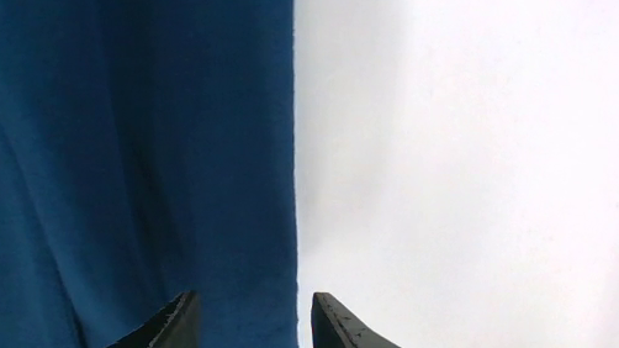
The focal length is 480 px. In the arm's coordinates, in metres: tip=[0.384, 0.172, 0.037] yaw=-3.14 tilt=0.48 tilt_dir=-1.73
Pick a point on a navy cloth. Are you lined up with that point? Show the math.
Navy cloth: at (75, 116)
Where the gripper would land: (247, 278)
Offset right in the picture: about -0.046 m
Offset up in the picture: about 0.056 m
Picture right, in the arm's axes = (cos(yaw), sin(yaw)) = (cos(-3.14), sin(-3.14)) = (-1.000, -0.002)
Picture up, in the arm's axes = (-sin(yaw), cos(yaw)) = (0.002, -1.000)
Move = offset right * picture right + offset up * picture up = -0.046 * (-1.000, -0.002) + 0.056 * (0.002, -1.000) = (0.046, -0.056) m
Goal = tip + move = (0.384, 0.172) + (0.046, -0.056) = (0.430, 0.116) m
Length of the move = sqrt(0.046^2 + (-0.056)^2) = 0.072 m
Lined up (within 0.02 m)? 0.072 >= 0.02, so no
